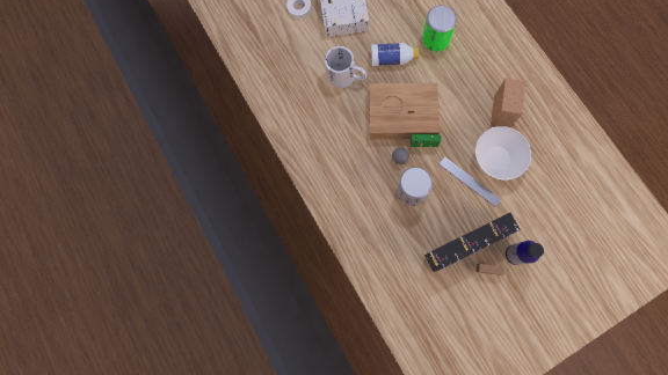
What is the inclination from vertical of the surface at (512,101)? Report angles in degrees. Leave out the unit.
90
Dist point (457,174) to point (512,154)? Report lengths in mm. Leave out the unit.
145
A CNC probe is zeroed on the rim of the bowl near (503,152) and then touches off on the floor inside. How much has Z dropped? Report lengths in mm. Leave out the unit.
54
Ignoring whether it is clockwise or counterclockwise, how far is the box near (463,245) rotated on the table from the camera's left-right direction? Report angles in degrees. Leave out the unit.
25
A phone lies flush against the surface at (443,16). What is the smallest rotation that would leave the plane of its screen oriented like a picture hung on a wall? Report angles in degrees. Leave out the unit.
90
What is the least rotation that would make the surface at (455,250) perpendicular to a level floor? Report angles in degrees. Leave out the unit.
90
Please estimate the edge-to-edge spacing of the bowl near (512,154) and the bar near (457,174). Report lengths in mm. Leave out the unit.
36
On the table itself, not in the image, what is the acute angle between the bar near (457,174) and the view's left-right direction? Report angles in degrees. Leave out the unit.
40
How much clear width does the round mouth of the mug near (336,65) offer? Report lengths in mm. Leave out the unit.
61
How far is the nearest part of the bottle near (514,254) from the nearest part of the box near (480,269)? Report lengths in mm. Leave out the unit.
23
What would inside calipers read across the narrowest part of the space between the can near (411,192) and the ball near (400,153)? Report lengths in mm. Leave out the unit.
30
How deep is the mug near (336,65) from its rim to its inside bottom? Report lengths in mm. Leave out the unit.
84
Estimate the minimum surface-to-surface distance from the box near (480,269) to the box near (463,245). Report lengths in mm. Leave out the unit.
28
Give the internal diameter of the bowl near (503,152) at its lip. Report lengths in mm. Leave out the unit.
129
